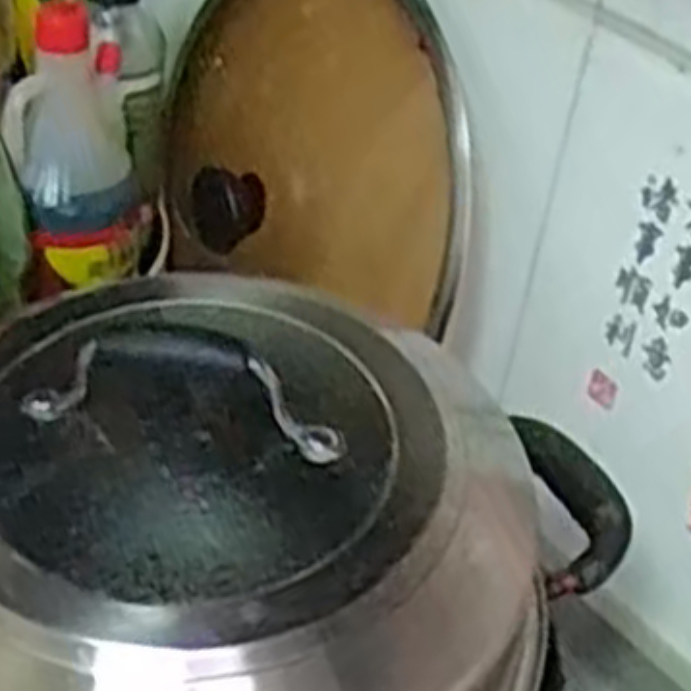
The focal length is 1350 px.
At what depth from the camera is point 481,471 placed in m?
0.475

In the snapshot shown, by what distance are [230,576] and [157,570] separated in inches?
0.95

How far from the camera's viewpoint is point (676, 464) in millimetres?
661

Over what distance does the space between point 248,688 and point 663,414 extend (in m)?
0.325

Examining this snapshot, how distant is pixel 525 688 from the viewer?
18.70 inches

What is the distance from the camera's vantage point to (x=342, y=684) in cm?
41.0

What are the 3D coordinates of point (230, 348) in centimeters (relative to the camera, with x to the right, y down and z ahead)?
(-3.8, 0.1, 44.8)

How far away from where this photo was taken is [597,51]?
634mm

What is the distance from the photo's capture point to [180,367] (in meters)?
0.451

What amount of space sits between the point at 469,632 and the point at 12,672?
14.8 cm

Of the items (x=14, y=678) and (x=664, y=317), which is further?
(x=664, y=317)

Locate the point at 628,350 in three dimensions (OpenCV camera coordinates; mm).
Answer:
(137, 3, 671)

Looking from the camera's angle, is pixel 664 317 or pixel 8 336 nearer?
pixel 8 336

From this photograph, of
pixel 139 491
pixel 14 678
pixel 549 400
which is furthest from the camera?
pixel 549 400

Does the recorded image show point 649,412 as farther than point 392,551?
Yes

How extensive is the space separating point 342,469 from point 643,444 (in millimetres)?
260

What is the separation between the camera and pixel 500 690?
18.09 inches

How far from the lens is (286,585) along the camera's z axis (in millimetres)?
426

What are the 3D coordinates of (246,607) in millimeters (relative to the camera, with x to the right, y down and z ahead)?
(-31, 82, 418)

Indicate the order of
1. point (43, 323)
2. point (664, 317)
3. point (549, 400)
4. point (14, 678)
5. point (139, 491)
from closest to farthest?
point (14, 678) → point (139, 491) → point (43, 323) → point (664, 317) → point (549, 400)

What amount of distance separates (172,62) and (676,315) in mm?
348

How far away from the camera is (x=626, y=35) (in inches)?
24.13

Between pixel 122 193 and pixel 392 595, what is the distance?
0.406m
